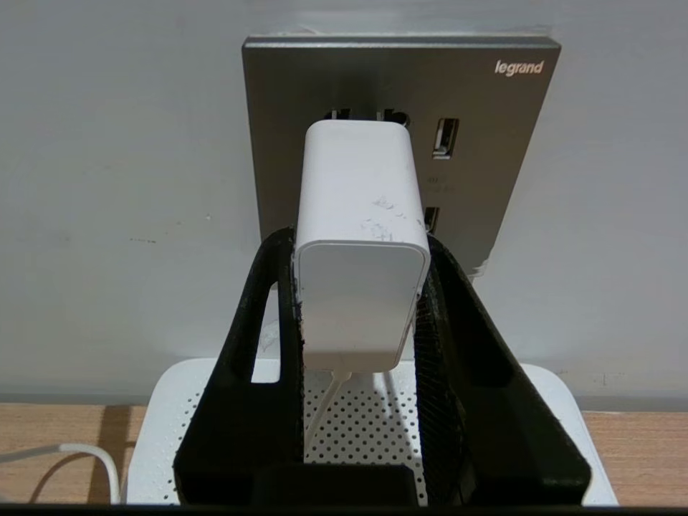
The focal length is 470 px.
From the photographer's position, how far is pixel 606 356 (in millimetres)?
233

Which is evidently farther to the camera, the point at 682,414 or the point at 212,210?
the point at 682,414

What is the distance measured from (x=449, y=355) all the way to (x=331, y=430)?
13.4cm

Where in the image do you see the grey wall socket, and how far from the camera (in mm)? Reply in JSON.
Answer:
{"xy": [498, 158], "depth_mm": 149}

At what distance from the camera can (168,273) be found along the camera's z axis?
189 mm

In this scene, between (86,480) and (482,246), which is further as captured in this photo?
(86,480)

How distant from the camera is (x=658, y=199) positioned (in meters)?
0.171

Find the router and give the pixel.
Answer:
[190, 401]

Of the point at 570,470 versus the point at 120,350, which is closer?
the point at 570,470

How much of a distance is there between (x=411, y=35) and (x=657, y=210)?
0.113 meters

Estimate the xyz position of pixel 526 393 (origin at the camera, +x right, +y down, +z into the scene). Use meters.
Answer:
(0.031, 0.023, 0.081)

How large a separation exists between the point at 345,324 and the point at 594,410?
8.07 inches

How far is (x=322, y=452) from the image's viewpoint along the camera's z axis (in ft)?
0.660

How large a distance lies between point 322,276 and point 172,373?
0.497ft

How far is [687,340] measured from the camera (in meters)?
0.227

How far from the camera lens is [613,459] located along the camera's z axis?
0.237m

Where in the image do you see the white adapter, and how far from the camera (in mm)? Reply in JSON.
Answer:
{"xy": [355, 309], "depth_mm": 117}

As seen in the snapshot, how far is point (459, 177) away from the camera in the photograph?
0.153 meters

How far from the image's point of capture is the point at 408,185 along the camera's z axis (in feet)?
0.374

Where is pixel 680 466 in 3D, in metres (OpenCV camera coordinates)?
(0.165, 0.102, 0.237)
